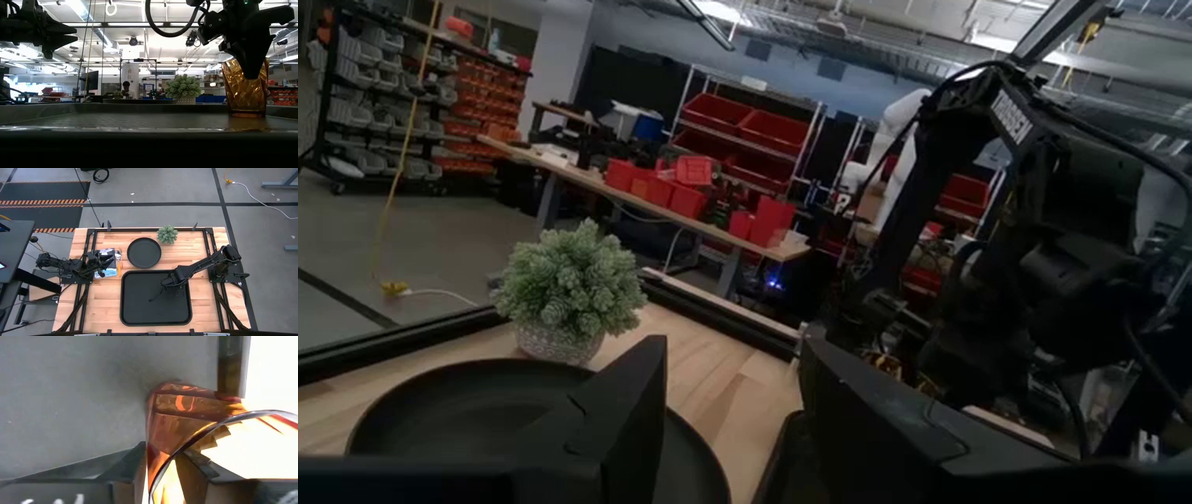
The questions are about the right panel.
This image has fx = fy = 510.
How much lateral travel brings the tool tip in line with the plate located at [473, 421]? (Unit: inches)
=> Best guess: 7.2 in to the left.
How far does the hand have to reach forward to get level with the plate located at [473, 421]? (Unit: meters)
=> Looks like 0.232 m.
